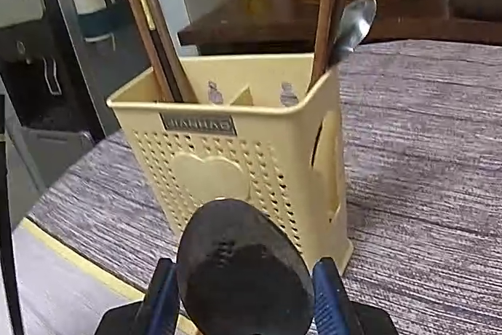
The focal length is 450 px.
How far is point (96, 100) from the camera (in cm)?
103.9
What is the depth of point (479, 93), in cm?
47.7
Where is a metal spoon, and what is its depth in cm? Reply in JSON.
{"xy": [246, 290], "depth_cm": 10.9}
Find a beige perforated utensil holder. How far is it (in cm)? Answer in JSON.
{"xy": [246, 145], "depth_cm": 24.5}
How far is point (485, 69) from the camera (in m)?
0.523
